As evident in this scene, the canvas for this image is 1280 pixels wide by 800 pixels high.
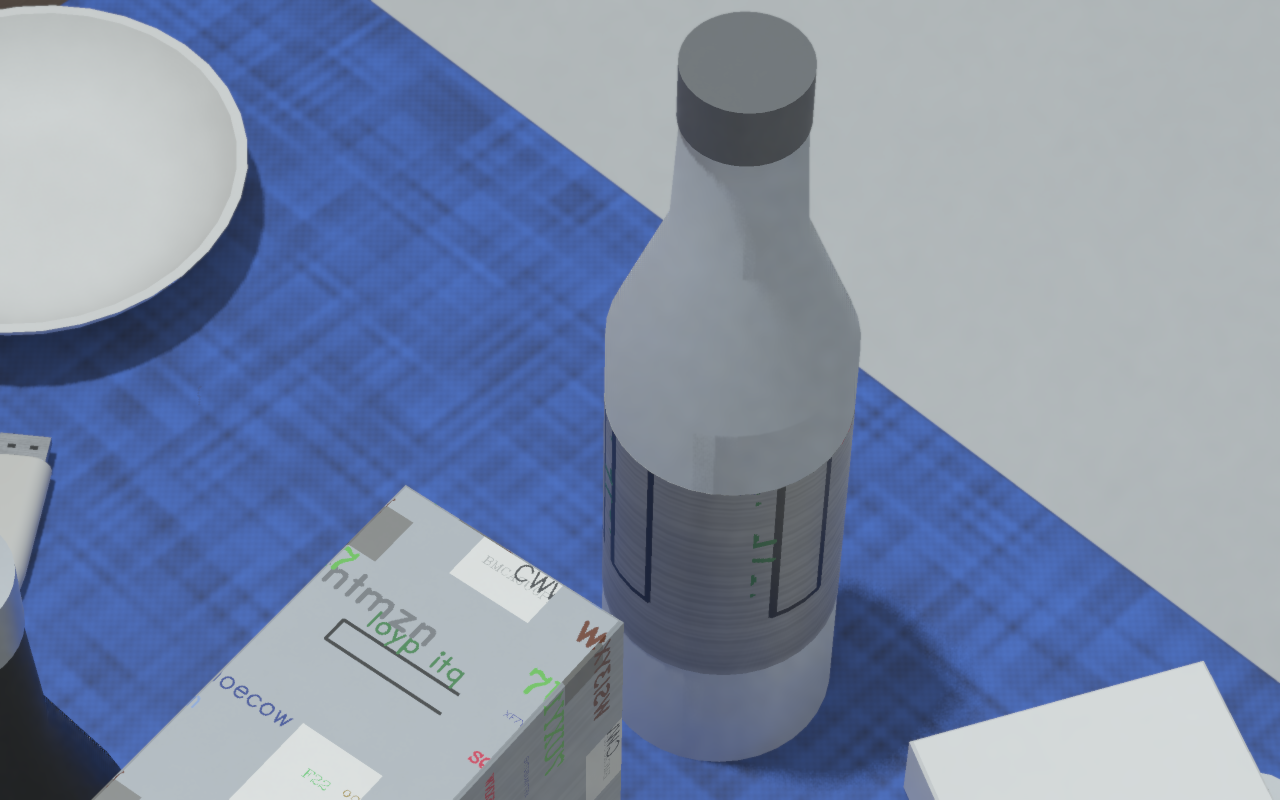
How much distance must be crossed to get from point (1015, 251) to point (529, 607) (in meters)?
1.49

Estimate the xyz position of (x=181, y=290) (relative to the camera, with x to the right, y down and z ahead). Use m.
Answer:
(-0.129, -0.031, 1.084)

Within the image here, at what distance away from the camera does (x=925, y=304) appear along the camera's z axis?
2198 mm

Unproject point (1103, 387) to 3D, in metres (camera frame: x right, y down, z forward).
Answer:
(0.261, -0.007, 2.162)

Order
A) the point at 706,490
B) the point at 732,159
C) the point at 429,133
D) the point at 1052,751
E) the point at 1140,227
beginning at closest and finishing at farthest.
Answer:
the point at 732,159, the point at 706,490, the point at 1052,751, the point at 429,133, the point at 1140,227

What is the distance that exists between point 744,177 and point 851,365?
0.07 metres

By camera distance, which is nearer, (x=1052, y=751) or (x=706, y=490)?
(x=706, y=490)

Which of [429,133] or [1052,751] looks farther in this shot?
[429,133]

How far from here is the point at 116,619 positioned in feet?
3.33

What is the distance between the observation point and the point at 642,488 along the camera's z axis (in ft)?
2.99

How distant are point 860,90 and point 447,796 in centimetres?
159.7

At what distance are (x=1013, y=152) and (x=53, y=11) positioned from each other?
1219 millimetres

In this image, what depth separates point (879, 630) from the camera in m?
1.01

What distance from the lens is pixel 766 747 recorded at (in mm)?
989

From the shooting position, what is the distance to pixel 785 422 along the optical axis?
0.88 meters

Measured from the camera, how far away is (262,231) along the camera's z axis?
1098 millimetres

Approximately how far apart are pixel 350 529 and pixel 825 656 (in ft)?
0.46

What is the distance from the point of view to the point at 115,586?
1021 millimetres

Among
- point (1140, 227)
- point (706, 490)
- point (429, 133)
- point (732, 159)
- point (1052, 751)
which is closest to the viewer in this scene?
point (732, 159)

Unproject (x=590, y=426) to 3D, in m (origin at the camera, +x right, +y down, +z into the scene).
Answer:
(-0.014, 0.007, 1.056)

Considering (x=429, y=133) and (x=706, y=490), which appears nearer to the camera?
(x=706, y=490)

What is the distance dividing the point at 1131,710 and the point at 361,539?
0.908 ft

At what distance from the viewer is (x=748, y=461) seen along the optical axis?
889mm
